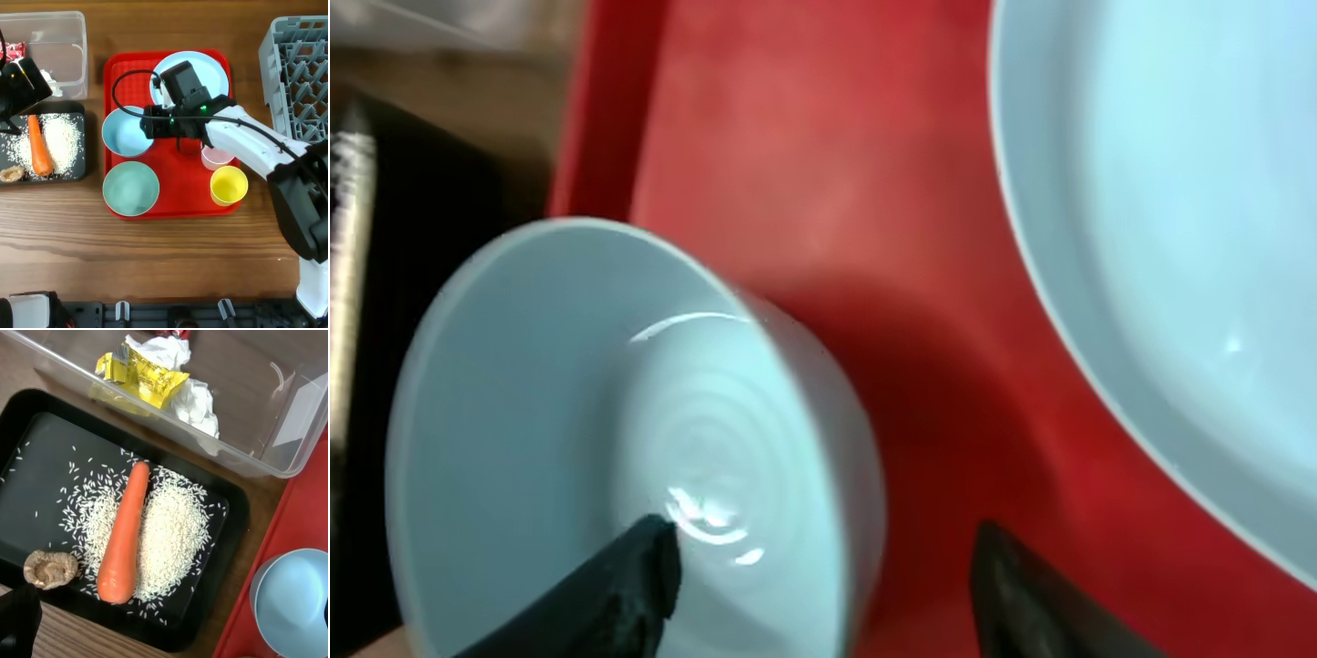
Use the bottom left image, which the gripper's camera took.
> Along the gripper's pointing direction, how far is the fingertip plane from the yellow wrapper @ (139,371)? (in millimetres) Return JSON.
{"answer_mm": 246}
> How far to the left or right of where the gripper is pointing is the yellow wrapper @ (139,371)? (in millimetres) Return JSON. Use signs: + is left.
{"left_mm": 45}
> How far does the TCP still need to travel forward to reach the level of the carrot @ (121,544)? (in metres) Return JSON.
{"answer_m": 0.18}
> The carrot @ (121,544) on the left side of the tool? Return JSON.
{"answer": true}
